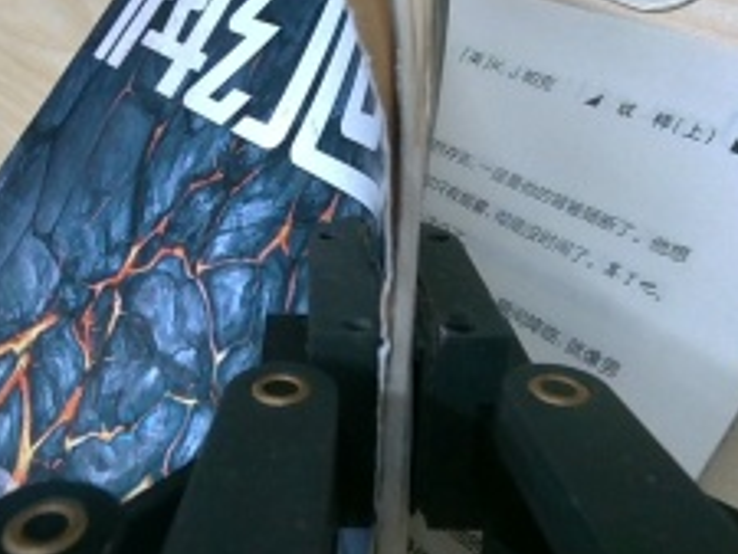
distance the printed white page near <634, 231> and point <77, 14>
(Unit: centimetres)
About 18.3 cm.
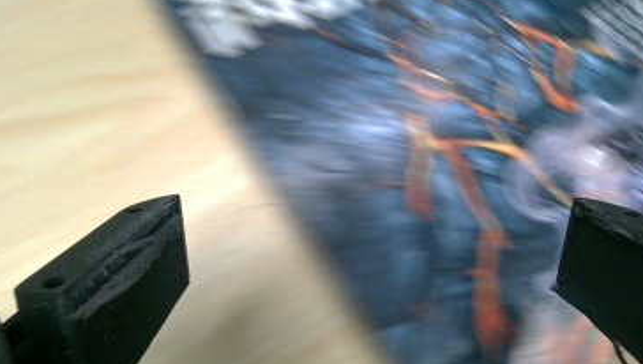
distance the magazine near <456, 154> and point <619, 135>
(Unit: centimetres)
About 5.9 cm.
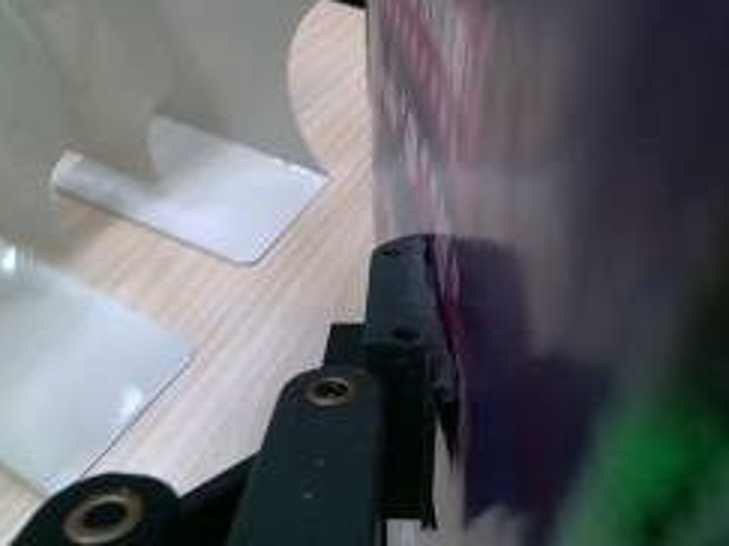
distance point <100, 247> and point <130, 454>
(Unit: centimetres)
About 12.3 cm.
